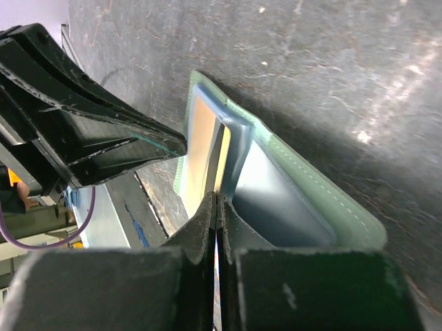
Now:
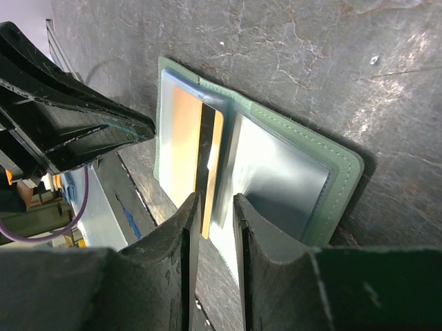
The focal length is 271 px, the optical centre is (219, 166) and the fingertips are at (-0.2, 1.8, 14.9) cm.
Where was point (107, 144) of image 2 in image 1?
[134, 158]
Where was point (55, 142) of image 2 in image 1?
[79, 154]
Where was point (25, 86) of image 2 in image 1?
[53, 93]
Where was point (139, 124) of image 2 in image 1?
[172, 139]
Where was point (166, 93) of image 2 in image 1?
[194, 109]
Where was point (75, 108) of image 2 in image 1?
[104, 119]
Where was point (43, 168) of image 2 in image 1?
[65, 182]
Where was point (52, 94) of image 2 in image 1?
[81, 102]
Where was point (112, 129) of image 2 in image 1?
[141, 143]
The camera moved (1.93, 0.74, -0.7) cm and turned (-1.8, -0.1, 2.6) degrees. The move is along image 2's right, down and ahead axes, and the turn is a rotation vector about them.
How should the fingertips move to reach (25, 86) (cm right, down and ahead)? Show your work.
Same point in image 1: (53, 93)
Lens distortion: small
Corrected for the turn = (53, 93) rotated by (1.8, 0.1, -2.6) degrees = (49, 92)
Parallax in x = 49 - 25 = 24 px
Pixels from centre = 49 - 219 = -170 px
Depth = (focal length * move right - pixels from centre * move ahead) / parallax = (271 * 1.93 - (-170) * (-0.7)) / 24 = (523.03 - 119) / 24 = 404.03 / 24 = 16.8 cm
Right of the camera: about -12.2 cm
Down from the camera: about -5.0 cm
From the fingertips = (right, down, depth) - fingertips = (-12.2, -5.0, 16.8) - (-0.2, 1.8, 14.9) = (-12.0, -6.8, 1.9) cm
Between the fingers? no
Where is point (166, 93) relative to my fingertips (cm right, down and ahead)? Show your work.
Same point in image 1: (194, 109)
Lens distortion: small
Corrected for the turn = (194, 109) rotated by (1.8, 0.1, -2.6) degrees = (192, 101)
Parallax in x = 192 - 166 = 26 px
Pixels from centre = 192 - 219 = -27 px
Depth = (focal length * move right - pixels from centre * move ahead) / parallax = (271 * 1.93 - (-27) * (-0.7)) / 26 = (523.03 - 18.9) / 26 = 504.13 / 26 = 19.4 cm
Right of the camera = (x - centre x) * depth / focal length = (166 - 219) * 19.4 / 271 = -3.8 cm
Down from the camera = (y - centre y) * depth / focal length = (93 - 166) * 19.4 / 271 = -5.2 cm
From the fingertips = (right, down, depth) - fingertips = (-3.8, -5.2, 19.4) - (-0.2, 1.8, 14.9) = (-3.6, -7.0, 4.5) cm
Between the fingers? no
